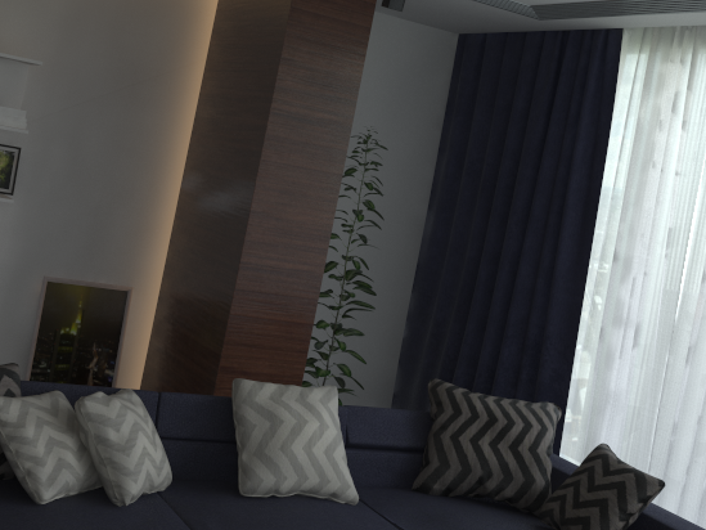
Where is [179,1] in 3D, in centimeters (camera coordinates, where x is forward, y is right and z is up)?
(634, -99, 149)

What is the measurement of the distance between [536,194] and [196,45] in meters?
2.11

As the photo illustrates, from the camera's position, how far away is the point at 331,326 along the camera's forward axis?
655 centimetres

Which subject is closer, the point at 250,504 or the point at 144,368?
the point at 250,504

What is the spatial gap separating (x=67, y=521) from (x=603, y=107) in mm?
3426

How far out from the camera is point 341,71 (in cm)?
559

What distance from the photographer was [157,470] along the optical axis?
13.6 ft

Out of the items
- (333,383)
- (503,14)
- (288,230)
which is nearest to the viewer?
(288,230)

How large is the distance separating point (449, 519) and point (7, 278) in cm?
293

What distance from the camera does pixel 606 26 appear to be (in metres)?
5.72

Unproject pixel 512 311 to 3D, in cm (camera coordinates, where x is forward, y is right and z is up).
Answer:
(621, 86, -25)

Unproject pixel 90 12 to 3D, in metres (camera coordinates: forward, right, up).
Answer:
(6.13, -1.44, 1.38)

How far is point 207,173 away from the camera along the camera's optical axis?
606 centimetres

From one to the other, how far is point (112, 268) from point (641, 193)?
291 cm

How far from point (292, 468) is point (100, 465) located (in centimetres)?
75

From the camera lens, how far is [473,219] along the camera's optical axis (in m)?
6.66

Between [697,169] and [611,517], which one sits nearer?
[611,517]

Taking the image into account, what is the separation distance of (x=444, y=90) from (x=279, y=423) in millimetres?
3271

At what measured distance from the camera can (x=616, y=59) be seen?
18.9 feet

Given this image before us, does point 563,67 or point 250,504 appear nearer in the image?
point 250,504

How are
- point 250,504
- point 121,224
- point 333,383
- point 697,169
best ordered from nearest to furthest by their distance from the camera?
point 250,504 < point 697,169 < point 121,224 < point 333,383

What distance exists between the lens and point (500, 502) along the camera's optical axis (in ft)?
16.3

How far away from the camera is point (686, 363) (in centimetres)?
514
